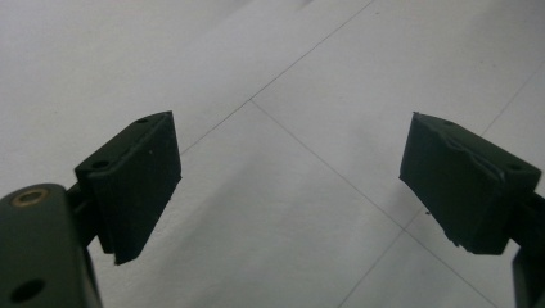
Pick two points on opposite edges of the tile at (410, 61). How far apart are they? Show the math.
True span ≈ 9.0 cm
Edge pixels: (357, 16), (487, 126)
Apparent span = √((487 − 357)² + (126 − 16)²) = 170 px
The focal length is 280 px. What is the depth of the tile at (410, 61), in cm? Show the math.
Distance = focal length × true span / apparent span = 280 × 9.0 / 170 = 14.8 cm
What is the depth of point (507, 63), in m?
0.14
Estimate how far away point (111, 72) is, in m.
0.16
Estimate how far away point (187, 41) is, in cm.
16.6
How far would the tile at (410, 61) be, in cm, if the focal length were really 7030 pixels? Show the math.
Distance = focal length × true span / apparent span = 7030 × 9.0 / 170 = 372.2 cm
